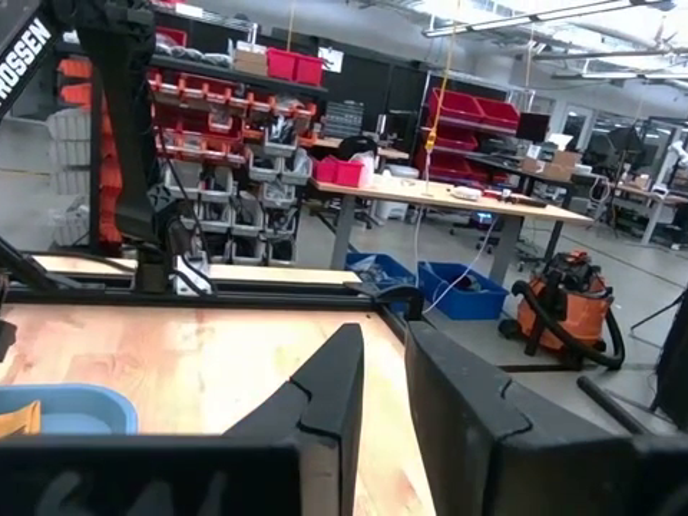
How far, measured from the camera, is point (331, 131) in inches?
158.35

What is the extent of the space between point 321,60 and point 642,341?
8.803 feet

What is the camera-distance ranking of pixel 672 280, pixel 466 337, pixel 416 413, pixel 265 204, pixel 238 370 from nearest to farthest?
pixel 416 413
pixel 238 370
pixel 265 204
pixel 466 337
pixel 672 280

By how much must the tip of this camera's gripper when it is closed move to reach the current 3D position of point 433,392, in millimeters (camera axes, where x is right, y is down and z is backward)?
(7, 5, 27)

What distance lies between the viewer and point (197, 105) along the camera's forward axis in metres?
2.101

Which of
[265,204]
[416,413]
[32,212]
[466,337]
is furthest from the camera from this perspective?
[32,212]

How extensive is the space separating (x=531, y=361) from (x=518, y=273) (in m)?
1.183

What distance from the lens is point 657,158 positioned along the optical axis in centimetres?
503.6

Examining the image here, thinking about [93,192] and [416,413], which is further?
[93,192]

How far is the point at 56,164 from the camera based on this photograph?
7.842 feet

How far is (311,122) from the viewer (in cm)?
223.7

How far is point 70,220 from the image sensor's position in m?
2.584

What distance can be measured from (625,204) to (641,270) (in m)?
1.165

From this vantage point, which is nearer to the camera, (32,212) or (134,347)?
(134,347)

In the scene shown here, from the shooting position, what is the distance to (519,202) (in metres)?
2.986

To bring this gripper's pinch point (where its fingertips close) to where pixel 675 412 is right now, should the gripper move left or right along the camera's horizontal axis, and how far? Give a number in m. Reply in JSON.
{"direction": "right", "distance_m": 1.573}

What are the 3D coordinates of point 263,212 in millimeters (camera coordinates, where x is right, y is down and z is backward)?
(-405, -224, -2296)

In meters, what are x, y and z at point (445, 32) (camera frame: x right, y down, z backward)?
(1.074, -2.406, -4.915)

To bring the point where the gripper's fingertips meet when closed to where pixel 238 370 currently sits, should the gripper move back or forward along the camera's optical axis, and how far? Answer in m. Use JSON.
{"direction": "forward", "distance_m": 0.444}

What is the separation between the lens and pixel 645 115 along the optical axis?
5149mm

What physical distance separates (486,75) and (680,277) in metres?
2.838

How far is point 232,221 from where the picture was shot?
226.5 centimetres

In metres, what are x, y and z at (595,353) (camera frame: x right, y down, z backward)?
(1.369, 0.520, -2.514)

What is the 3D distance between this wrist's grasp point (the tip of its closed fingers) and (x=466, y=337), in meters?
2.657

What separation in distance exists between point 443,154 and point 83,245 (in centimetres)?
270.7

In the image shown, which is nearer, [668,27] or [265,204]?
[265,204]

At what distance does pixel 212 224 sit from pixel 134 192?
167.6 centimetres
